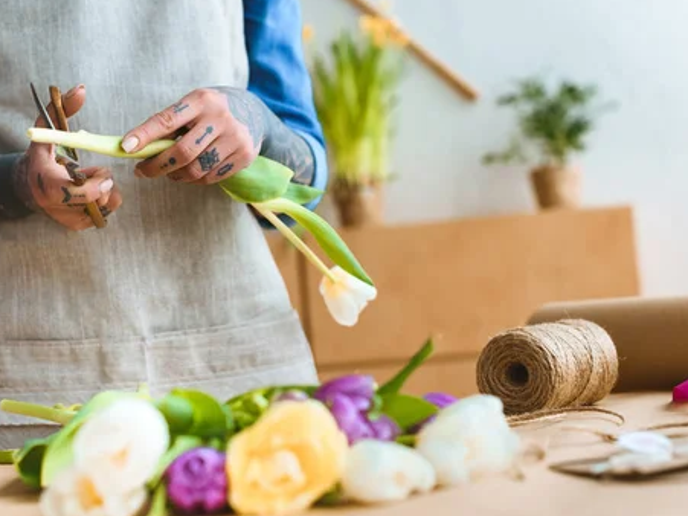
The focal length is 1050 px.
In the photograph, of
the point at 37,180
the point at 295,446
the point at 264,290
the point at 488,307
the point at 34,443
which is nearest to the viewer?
the point at 295,446

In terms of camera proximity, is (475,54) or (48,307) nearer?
(48,307)

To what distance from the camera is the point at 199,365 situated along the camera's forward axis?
48.8 inches

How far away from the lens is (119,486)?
511 millimetres

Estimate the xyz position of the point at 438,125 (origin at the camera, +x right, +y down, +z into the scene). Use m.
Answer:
(0.28, -0.39, 3.09)

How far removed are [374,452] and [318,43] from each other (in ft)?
8.98

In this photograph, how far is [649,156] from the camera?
2.98 m

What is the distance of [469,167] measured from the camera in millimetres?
3054

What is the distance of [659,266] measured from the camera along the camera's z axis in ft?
9.69

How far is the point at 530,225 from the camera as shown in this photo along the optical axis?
2.74m

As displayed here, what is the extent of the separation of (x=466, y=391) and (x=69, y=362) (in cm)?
167

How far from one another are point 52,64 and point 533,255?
1.74 metres

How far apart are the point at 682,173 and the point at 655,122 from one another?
16 cm

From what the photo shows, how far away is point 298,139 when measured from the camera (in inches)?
52.0

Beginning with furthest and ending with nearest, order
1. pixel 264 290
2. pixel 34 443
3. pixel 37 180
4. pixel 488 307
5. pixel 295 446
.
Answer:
pixel 488 307 > pixel 264 290 > pixel 37 180 > pixel 34 443 > pixel 295 446

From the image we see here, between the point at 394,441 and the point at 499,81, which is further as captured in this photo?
the point at 499,81

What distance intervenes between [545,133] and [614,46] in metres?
0.36

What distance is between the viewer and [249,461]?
1.71 ft

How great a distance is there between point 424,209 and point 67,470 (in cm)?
261

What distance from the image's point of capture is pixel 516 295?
8.98 ft

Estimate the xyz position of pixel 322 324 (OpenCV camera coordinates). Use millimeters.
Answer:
(-57, 176, 2802)

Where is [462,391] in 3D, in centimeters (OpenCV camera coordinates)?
(31, 34, 272)
